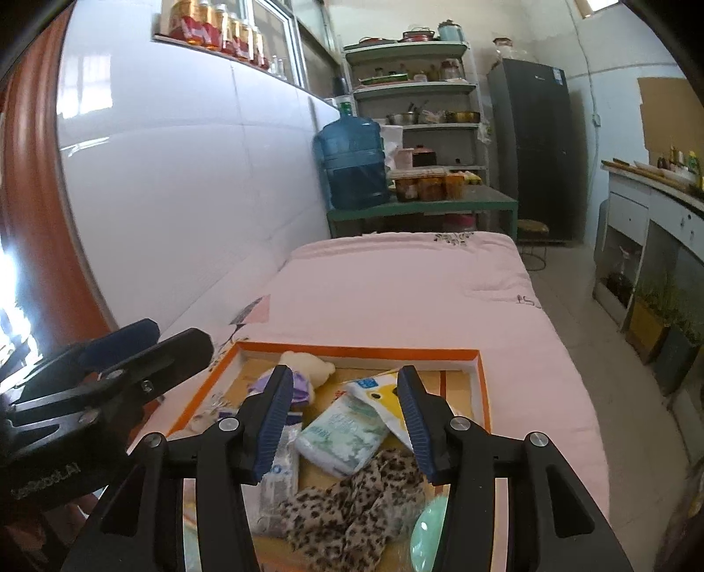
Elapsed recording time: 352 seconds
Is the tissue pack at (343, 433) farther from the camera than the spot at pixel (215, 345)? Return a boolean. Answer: False
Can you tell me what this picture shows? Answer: A black gripper is held over an orange-rimmed box of assorted items on a pink cloth, in a room with shelves and a counter.
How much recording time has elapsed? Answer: The elapsed recording time is 352 seconds.
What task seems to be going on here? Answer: Picking items from a box
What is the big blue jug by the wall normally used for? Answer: Storing drinking water
